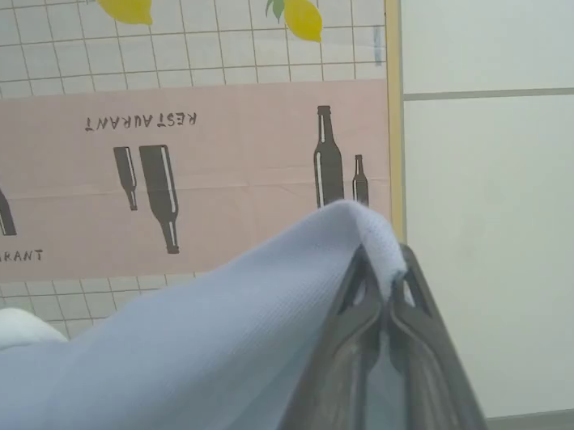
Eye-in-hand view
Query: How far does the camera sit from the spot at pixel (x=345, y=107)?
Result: Approx. 0.55 m
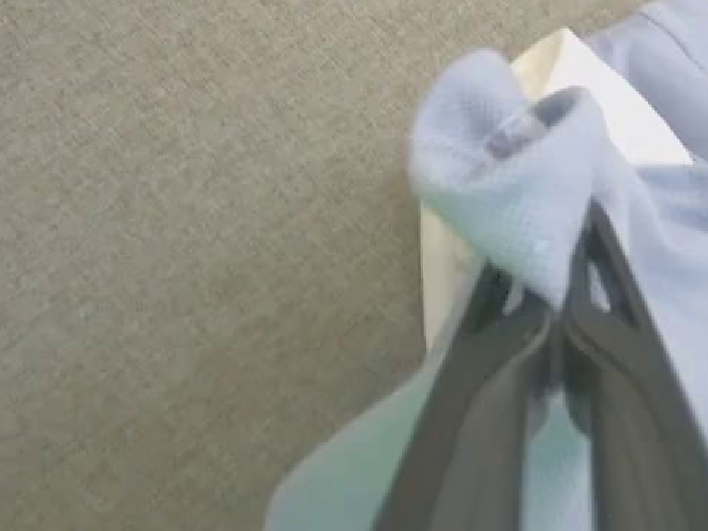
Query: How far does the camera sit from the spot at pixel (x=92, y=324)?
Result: Approx. 0.19 m
